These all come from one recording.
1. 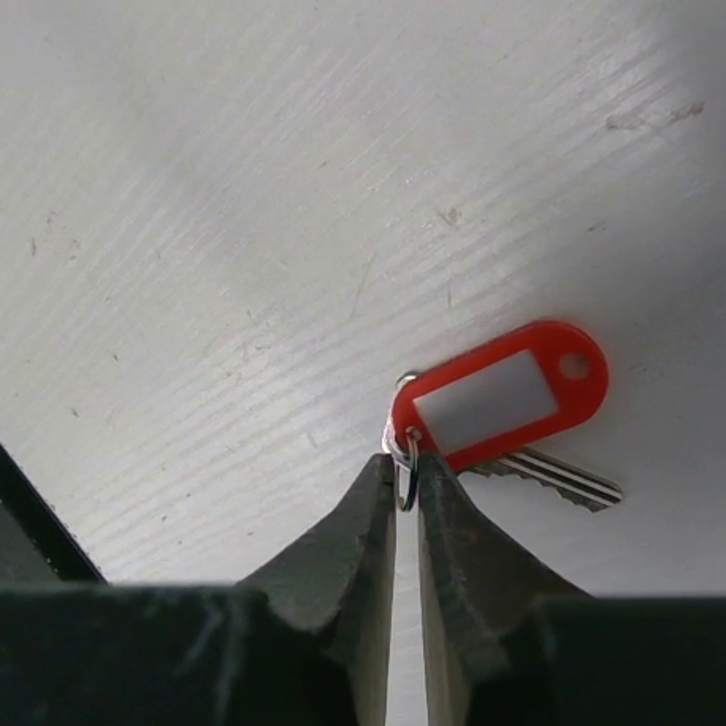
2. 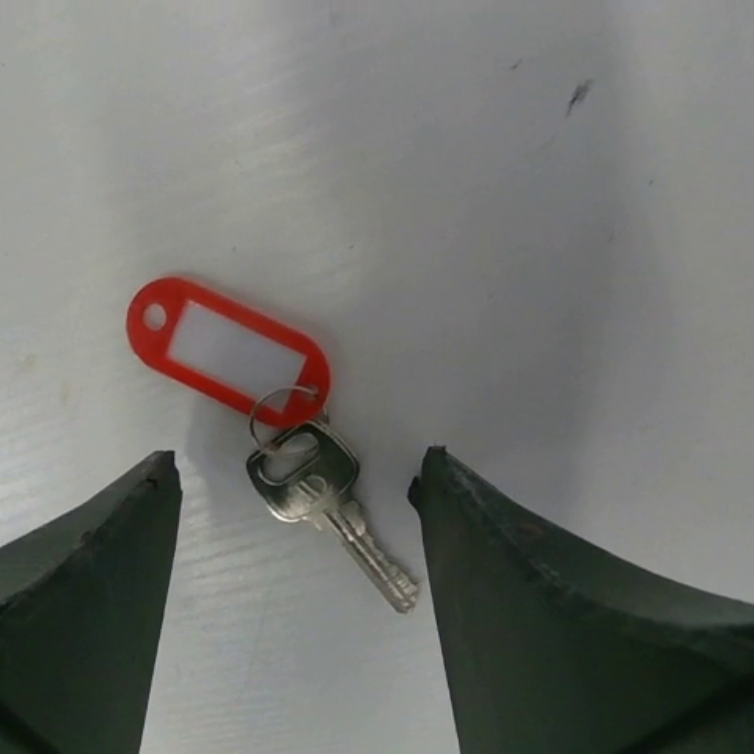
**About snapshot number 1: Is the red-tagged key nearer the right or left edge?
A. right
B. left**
A.

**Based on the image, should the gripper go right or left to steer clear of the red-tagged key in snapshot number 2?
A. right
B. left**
A.

